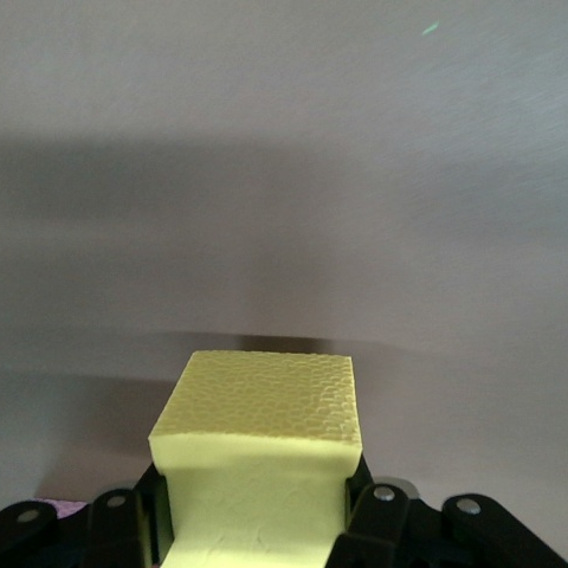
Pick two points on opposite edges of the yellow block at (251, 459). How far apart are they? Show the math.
True span ≈ 5.5 cm
Opposite edges: (153, 459), (359, 459)
Span in the image = 359 − 153 = 206 px
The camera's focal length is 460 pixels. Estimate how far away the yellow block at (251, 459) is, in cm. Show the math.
Distance from the camera = focal length × true span / span in the image = 460 × 5.5 / 206 = 12.3 cm
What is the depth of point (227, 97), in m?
0.17
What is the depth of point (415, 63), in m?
0.16
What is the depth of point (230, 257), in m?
0.19
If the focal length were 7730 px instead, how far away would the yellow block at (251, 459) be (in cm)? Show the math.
Distance from the camera = focal length × true span / span in the image = 7730 × 5.5 / 206 = 206.4 cm
